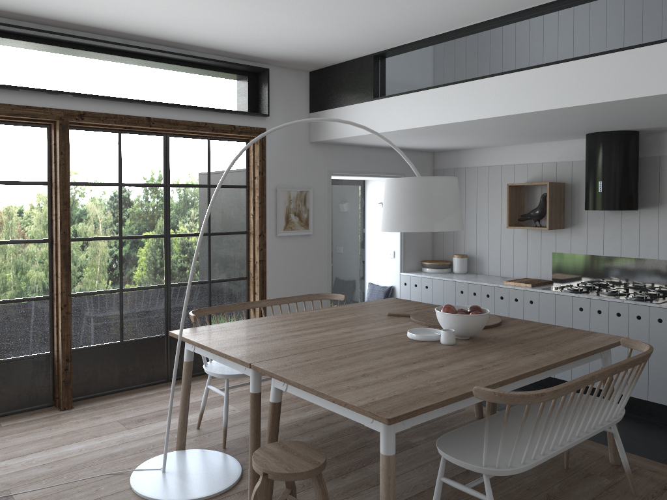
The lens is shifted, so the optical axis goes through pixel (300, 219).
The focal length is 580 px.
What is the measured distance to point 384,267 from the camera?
6767 millimetres

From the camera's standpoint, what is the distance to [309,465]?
241 centimetres

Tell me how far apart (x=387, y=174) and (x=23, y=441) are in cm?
429

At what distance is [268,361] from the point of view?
2.90m

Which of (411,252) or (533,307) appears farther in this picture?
(411,252)

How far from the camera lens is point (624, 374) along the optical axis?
108 inches

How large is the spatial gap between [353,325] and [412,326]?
0.38 m

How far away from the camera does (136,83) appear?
4736 millimetres

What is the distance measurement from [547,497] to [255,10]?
3.39m

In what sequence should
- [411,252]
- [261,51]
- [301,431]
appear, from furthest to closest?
[411,252]
[261,51]
[301,431]

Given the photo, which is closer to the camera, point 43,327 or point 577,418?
point 577,418

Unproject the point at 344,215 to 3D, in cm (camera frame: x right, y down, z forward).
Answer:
(53, -4, 683)

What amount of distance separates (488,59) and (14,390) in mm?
4228

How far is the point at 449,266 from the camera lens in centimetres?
650

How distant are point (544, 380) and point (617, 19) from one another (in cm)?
320

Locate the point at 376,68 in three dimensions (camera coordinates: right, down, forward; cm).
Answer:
(66, -132, 502)

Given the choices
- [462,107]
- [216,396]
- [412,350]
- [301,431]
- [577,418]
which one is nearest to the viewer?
[577,418]

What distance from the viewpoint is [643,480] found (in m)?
3.19

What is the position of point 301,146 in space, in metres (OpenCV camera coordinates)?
(0.01, -0.72, 5.65)

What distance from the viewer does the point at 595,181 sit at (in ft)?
16.3

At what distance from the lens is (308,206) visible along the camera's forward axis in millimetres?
5689

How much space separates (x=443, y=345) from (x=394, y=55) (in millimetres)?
2690

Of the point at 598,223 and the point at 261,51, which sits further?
the point at 598,223
